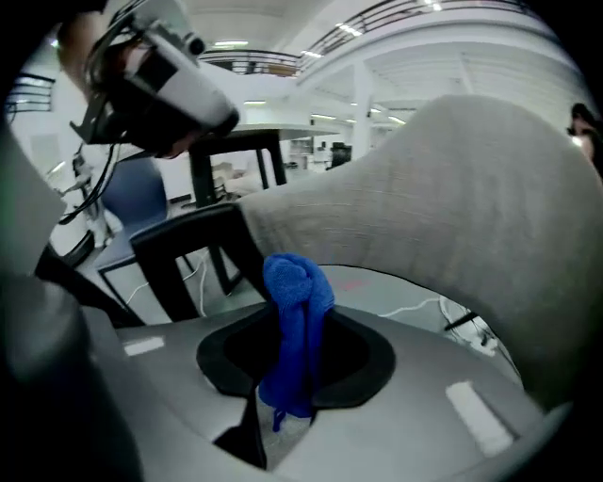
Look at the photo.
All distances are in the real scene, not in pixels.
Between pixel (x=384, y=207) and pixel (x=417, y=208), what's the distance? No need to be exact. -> Around 35 mm.
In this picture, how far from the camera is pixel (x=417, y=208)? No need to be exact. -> Around 120 mm.
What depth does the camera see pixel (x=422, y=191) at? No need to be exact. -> Around 117 mm.
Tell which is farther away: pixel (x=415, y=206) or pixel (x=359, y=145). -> Pixel (x=359, y=145).
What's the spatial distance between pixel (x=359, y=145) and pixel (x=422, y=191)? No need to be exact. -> Around 2742 mm.
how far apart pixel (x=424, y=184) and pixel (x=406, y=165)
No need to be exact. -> Around 27 mm.
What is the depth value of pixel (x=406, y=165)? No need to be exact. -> Around 119 mm.
